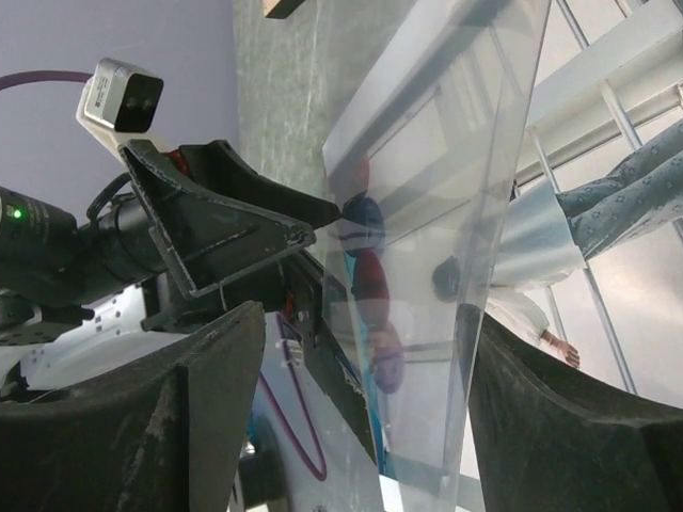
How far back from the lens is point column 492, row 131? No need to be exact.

20 centimetres

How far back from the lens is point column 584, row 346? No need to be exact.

17 centimetres

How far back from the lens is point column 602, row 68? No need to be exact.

15 centimetres

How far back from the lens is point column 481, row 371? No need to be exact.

11 centimetres

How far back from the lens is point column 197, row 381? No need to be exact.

10 centimetres

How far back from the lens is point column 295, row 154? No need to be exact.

49 centimetres

